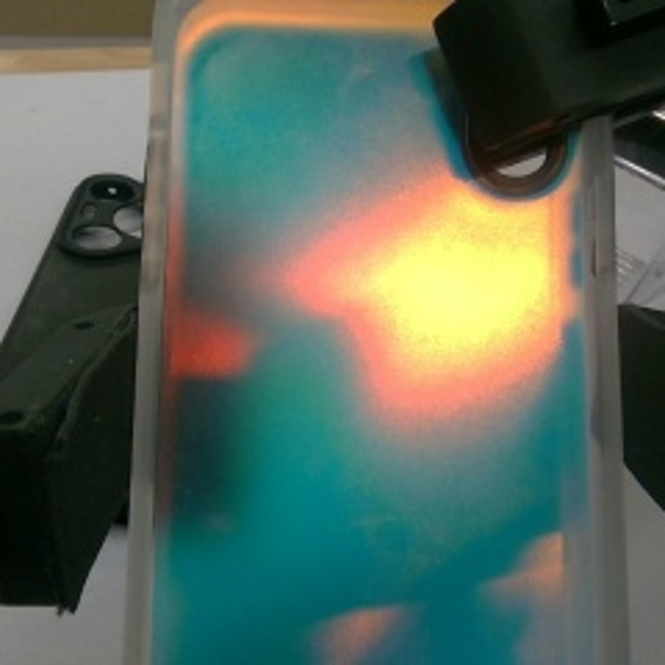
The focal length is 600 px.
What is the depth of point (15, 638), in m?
0.133
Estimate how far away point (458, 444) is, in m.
0.084
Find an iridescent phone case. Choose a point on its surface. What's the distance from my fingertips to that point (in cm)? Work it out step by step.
Where the fingertips would meet: pixel (366, 343), depth ~ 11.2 cm
Iridescent phone case: pixel (375, 475), depth ~ 8.3 cm
Forward = object depth - fingertip depth = 8.3 - 11.2 = -2.9 cm
Right of the fingertips ~ -0.1 cm
Down from the fingertips ~ 1.8 cm
Distance = sqrt(forward**2 + right**2 + down**2) = sqrt((-2.9)**2 + (-0.1)**2 + 1.8**2) = 3.4 cm
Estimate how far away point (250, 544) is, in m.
0.080
